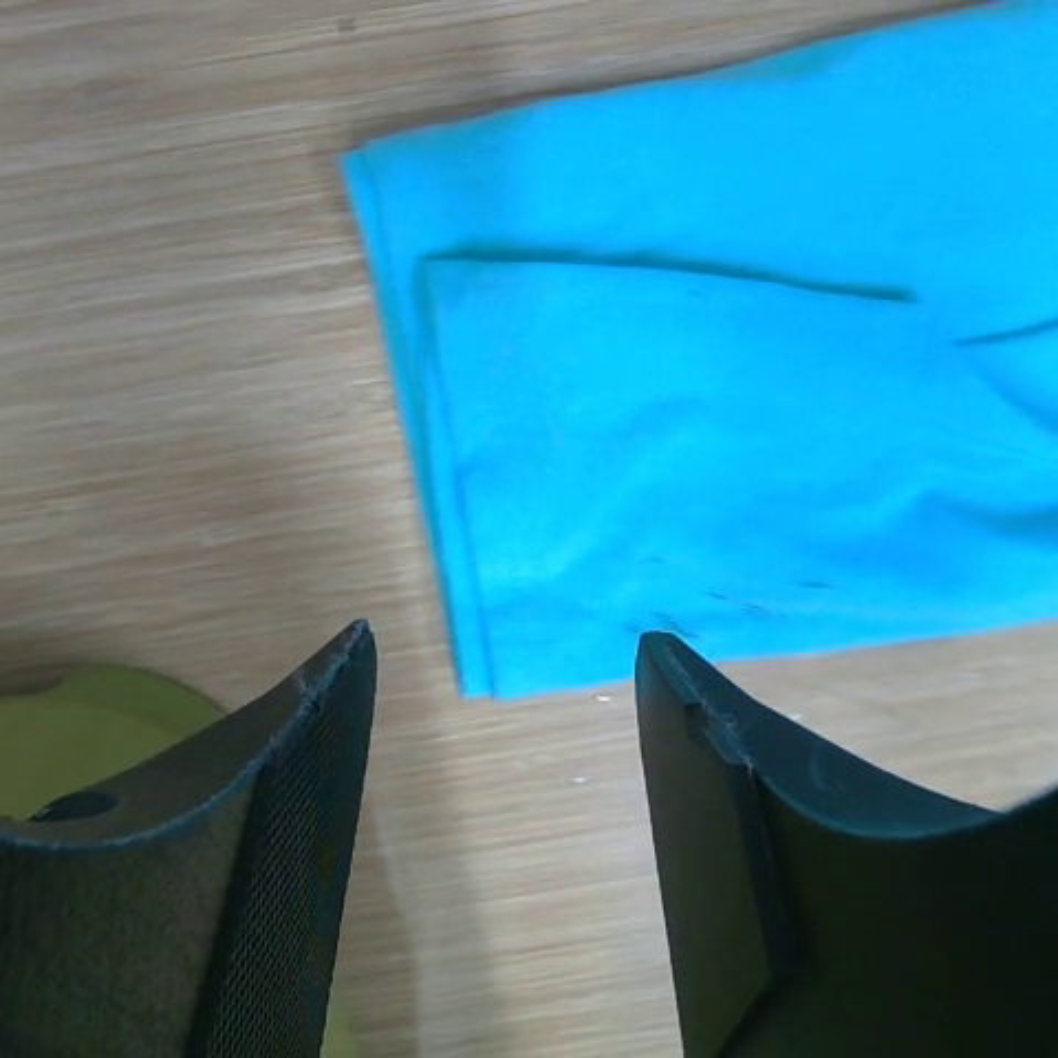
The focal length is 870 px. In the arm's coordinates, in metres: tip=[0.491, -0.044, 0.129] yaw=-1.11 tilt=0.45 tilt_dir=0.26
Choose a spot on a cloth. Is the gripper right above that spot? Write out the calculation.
Cloth: at (825, 347)
Going straight down, the gripper lands at: (477, 436)
Error right in the image ≈ 0.099 m
Error up in the image ≈ 0.024 m
Image right, in the arm's axes = (cos(yaw), sin(yaw)) = (cos(-1.11), sin(-1.11)) = (0.445, -0.896)
Image up, in the arm's axes = (-sin(yaw), cos(yaw)) = (0.896, 0.445)
Move = error right * image right + error up * image up = 0.099 * (0.445, -0.896) + 0.024 * (0.896, 0.445) = (0.066, -0.078) m
New position = tip + move = (0.491, -0.044) + (0.066, -0.078) = (0.557, -0.122) m
Distance to move = sqrt(0.066^2 + (-0.078)^2) = 0.102 m
Lined up (within 0.02 m)? 0.102 >= 0.02, so no
